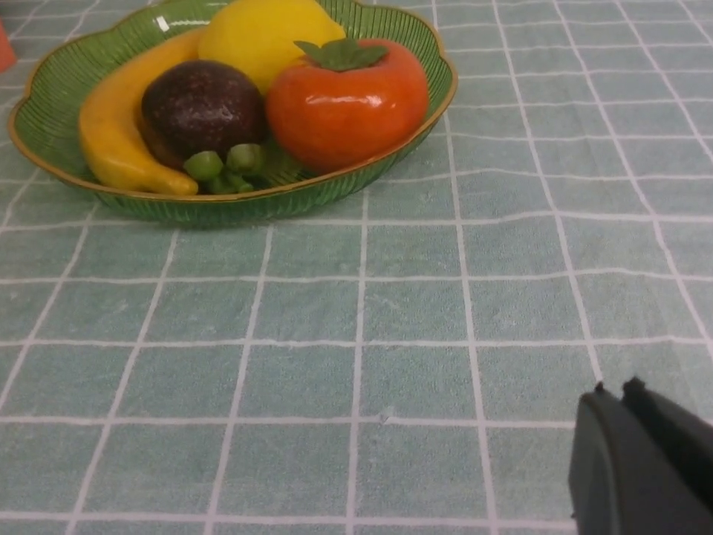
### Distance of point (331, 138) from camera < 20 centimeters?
no

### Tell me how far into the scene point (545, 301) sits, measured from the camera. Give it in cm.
29.7

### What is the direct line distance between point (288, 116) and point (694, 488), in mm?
281

